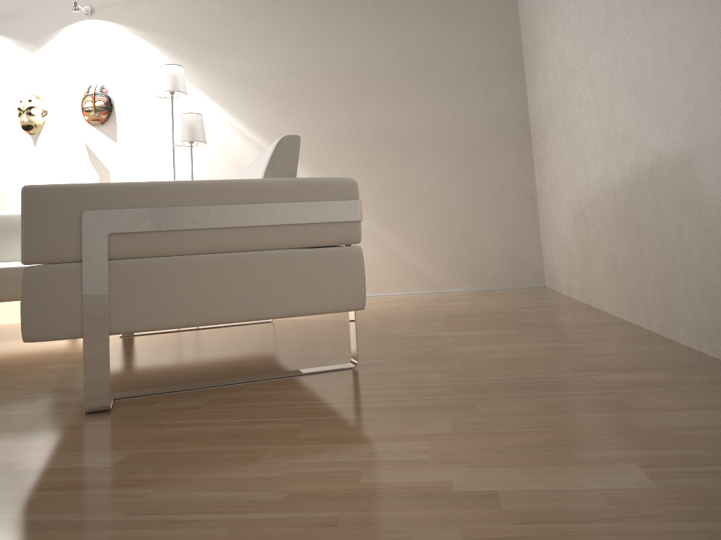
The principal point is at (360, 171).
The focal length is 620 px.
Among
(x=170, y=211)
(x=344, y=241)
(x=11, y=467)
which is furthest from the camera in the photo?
(x=344, y=241)

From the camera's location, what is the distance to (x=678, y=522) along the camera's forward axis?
0.78 meters

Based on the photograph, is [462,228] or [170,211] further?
[462,228]

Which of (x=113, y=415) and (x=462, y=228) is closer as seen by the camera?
(x=113, y=415)

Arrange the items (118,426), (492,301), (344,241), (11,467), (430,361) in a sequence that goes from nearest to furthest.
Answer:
(11,467) < (118,426) < (344,241) < (430,361) < (492,301)

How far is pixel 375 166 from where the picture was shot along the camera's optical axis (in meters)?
4.52

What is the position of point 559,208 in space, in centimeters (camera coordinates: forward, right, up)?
(364, 117, -22)

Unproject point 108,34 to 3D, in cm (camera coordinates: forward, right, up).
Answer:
(489, -200, 109)

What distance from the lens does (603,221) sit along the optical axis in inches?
107

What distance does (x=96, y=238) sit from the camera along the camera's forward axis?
1.57 metres

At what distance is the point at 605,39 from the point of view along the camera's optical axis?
2483 mm

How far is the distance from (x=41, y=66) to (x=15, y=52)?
262mm

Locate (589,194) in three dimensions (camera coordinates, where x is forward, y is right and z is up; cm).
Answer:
(292, 109, -11)

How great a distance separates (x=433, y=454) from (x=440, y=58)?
375 cm

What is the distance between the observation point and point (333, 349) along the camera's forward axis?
2258 millimetres

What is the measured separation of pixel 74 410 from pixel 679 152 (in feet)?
6.00

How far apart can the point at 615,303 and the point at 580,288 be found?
626 millimetres

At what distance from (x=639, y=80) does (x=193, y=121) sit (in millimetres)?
2809

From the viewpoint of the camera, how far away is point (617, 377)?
1556 millimetres

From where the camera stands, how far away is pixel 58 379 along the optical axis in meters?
2.01

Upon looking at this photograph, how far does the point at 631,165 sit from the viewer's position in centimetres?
229

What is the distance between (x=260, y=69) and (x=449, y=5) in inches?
59.3

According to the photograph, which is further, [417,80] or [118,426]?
[417,80]
